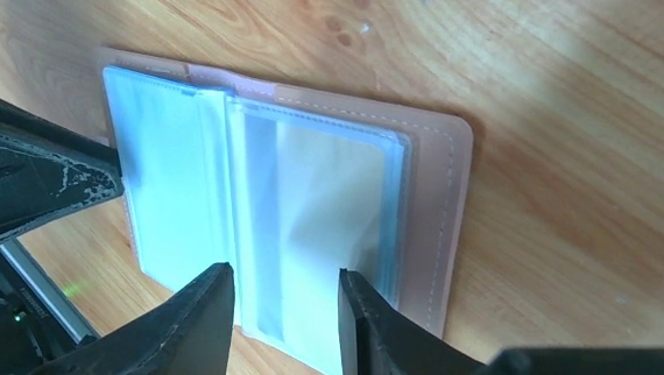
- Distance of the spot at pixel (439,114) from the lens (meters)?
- Around 0.124 m.
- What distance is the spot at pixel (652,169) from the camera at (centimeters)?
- Around 10.2 cm.
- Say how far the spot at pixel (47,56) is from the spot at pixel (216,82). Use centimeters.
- Around 11.8 cm.
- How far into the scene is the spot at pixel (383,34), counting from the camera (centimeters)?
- Around 12.6 cm.
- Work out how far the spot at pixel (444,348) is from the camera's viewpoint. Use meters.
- Around 0.085 m.
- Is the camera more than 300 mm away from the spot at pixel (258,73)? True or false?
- False.
